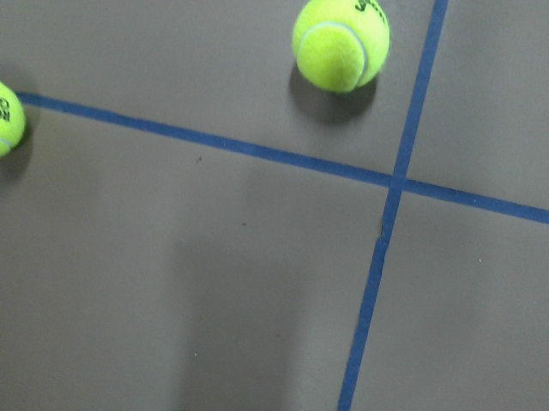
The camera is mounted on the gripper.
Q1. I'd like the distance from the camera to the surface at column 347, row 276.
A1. From where the picture was taken, the surface at column 347, row 276 is about 31.1 cm away.

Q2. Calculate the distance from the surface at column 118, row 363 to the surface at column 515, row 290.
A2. The real-world distance between the surface at column 118, row 363 and the surface at column 515, row 290 is approximately 31.9 cm.

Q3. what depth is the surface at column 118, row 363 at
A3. The distance from the camera to the surface at column 118, row 363 comes out to 32.9 cm.

